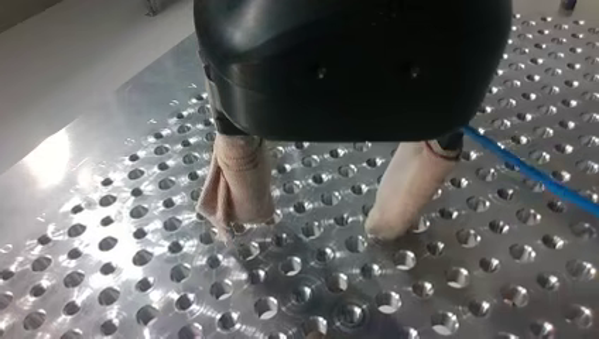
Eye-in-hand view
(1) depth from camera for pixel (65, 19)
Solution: Somewhere near 2.187m.
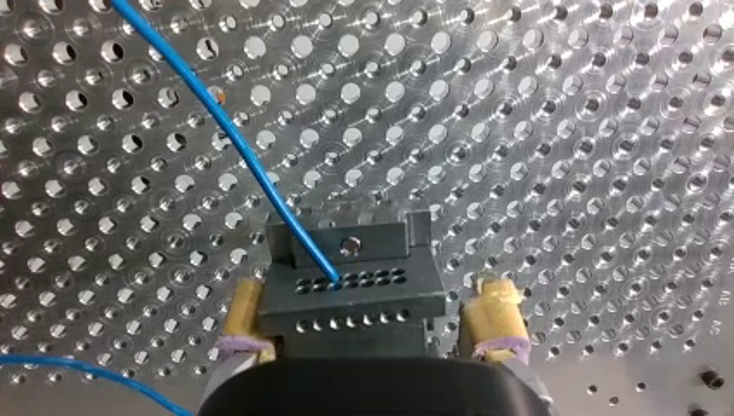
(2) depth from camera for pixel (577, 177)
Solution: Somewhere near 0.256m.
